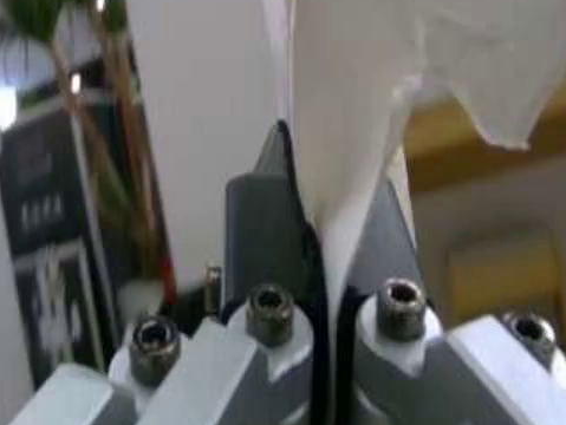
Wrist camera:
Taking depth into account, the spot at pixel [115, 206] and the spot at pixel [435, 161] are 5.0 feet apart.
Taking depth into account, the spot at pixel [164, 221] and the spot at pixel [90, 184] are 1.4 feet apart.
Taking depth into account, the spot at pixel [515, 293] and the spot at pixel [86, 296] are 5.5 feet apart.
Measured from the camera, the closer of the spot at pixel [515, 293] and the spot at pixel [90, 184] is the spot at pixel [515, 293].
Between the spot at pixel [115, 206] and the spot at pixel [435, 161], the lens is nearest to the spot at pixel [435, 161].
